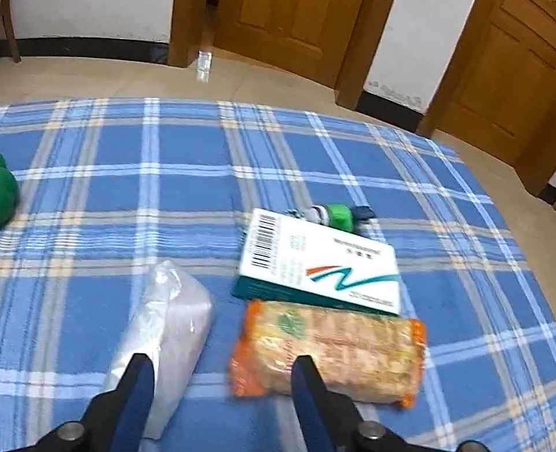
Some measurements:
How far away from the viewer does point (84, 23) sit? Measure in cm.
Around 148.8 centimeters.
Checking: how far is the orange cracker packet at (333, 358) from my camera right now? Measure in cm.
Around 14.7 centimeters.
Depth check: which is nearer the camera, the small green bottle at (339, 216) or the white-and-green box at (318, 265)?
The white-and-green box.
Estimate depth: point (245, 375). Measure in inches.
Around 5.5 inches.
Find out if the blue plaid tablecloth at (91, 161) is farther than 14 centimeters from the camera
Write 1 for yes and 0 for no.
1
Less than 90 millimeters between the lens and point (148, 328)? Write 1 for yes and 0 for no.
0
